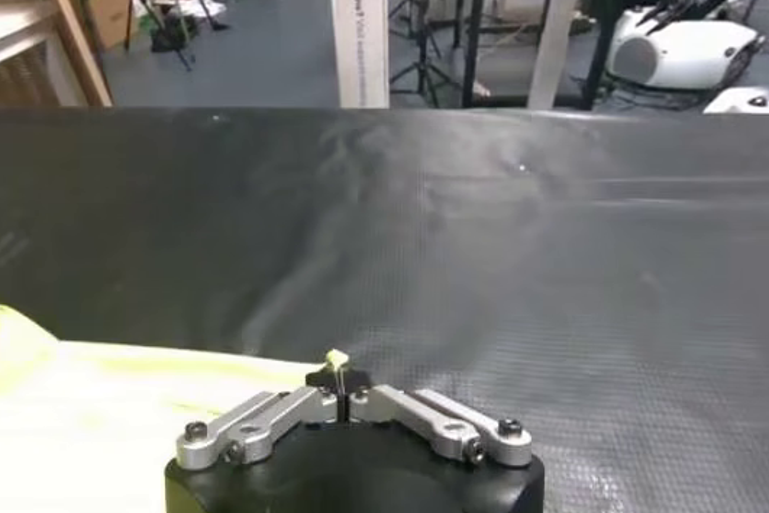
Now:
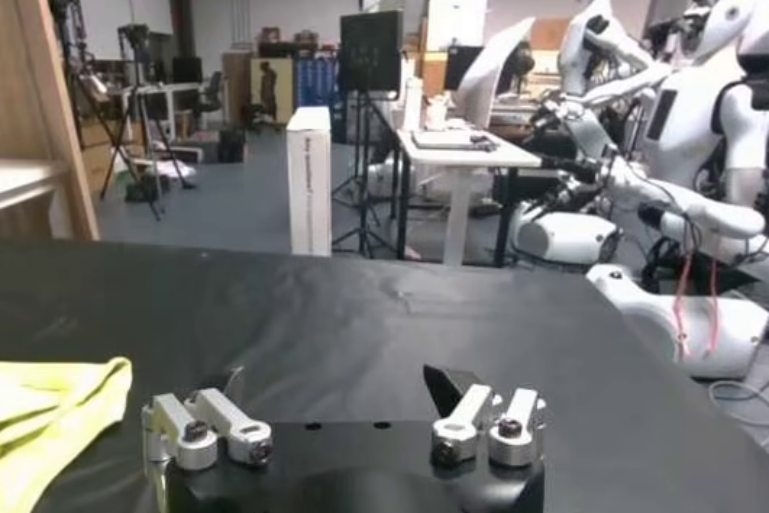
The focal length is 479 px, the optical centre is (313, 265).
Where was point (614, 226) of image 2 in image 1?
[754, 34]
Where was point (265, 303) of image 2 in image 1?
[306, 193]
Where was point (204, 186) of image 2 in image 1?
[237, 25]
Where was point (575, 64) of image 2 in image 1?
out of view
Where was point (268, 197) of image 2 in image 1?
[310, 33]
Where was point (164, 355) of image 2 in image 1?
[149, 297]
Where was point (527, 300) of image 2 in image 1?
[750, 167]
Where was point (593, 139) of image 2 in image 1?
out of view
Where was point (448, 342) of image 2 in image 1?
[623, 257]
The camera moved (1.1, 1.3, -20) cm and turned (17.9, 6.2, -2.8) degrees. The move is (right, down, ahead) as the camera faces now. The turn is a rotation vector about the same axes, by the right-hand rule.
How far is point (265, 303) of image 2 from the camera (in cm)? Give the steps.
In image 1: (306, 193)
Lens distortion: small
Without the rotation = (306, 193) rotated by (-17.9, -6.2, 2.8) degrees = (253, 342)
Parallax in y = 342 - 303 = 39 px
Pixels from centre = 342 - 265 = 77 px
Depth = (focal length × move down - pixels from centre × move ahead) / parallax = (479 × 1.3 - 77 × (-20)) / 39 = (622.7 - (-1540)) / 39 = 2162.7 / 39 = 55.5 cm
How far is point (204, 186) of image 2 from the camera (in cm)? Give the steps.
In image 1: (237, 25)
Lens distortion: small
Without the rotation = (237, 25) rotated by (-17.9, -6.2, 2.8) degrees = (200, 184)
Parallax in x = 200 - 204 = -4 px, too small to triangulate
Depth by eye ≈ 431.1 cm
